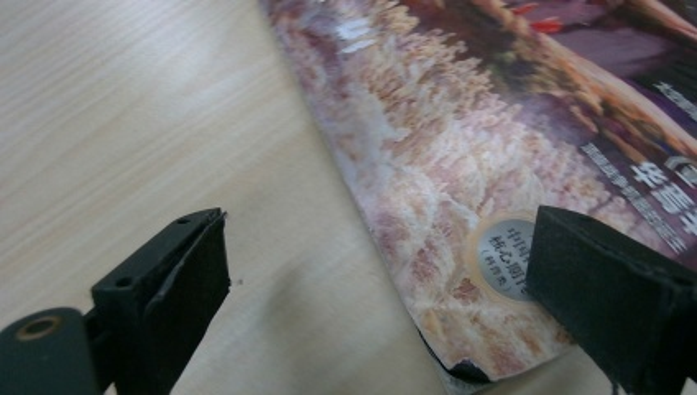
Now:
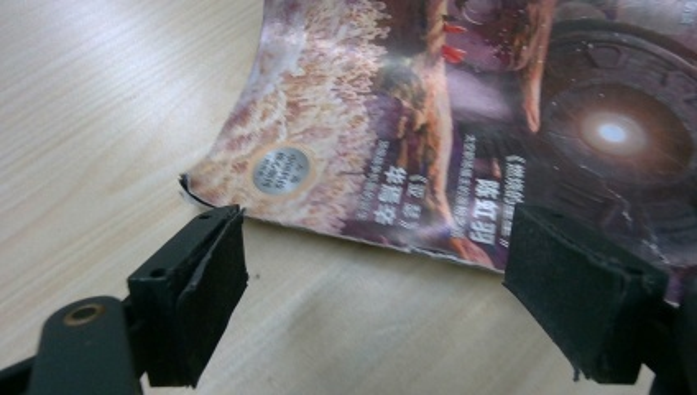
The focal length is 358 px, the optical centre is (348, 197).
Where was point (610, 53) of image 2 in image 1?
out of view
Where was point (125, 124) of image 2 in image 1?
[186, 34]
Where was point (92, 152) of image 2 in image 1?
[154, 61]
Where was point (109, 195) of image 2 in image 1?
[174, 103]
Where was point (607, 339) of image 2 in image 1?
on the gripper
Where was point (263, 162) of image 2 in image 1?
moved
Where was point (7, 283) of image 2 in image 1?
[80, 186]
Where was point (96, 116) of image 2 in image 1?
[154, 26]
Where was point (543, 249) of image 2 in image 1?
on the gripper
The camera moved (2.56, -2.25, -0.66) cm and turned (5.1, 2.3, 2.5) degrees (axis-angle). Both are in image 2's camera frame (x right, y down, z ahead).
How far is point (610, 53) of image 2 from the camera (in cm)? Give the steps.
Same point in image 1: out of view, so can't triangulate
Estimated depth ≈ 15.3 cm
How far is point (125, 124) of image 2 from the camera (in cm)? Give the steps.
Same point in image 1: (186, 34)
Lens distortion: small
With the camera's turn undone = (186, 34) rotated by (-5.1, -2.3, -2.5) degrees = (168, 76)
Parallax in y = 76 - 124 = -48 px
Pixels from centre = 76 - 197 = -121 px
Depth = (focal length * move down - pixels from centre * move ahead) / parallax = (358 * (-2.25) - (-121) * (-0.66)) / (-48) = (-805.5 - 79.86) / (-48) = -885.36 / (-48) = 18.4 cm
